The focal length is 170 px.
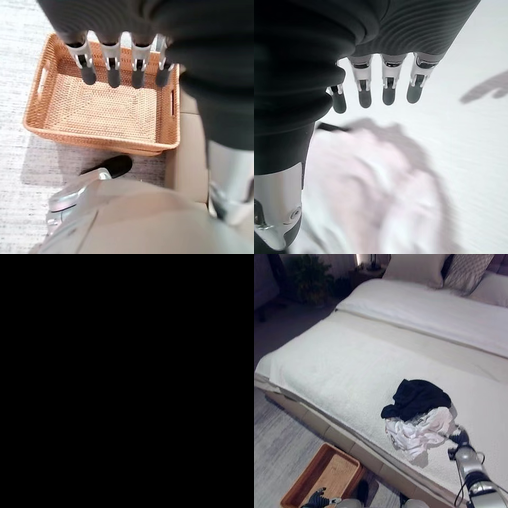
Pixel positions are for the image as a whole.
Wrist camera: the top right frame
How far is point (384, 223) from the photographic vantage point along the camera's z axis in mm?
206

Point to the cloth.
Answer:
(380, 191)

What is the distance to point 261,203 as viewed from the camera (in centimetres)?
6.2

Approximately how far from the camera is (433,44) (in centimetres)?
9.8

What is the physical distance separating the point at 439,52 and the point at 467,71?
251mm

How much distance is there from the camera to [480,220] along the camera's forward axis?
21.8 centimetres

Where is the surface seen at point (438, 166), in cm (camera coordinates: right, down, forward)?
(9.0, 6.3, 26.5)

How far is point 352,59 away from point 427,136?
8.23 inches

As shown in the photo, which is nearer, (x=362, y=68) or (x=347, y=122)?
(x=362, y=68)

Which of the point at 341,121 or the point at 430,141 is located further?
the point at 341,121

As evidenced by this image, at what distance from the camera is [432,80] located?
349 mm

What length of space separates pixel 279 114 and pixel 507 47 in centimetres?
38.3

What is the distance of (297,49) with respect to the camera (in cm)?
4.6

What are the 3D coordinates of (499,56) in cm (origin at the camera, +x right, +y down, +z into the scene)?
(20.4, -12.1, 30.5)

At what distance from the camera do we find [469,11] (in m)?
0.08

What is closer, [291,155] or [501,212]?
[291,155]

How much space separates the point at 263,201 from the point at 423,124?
0.920 feet

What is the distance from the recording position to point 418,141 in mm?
299
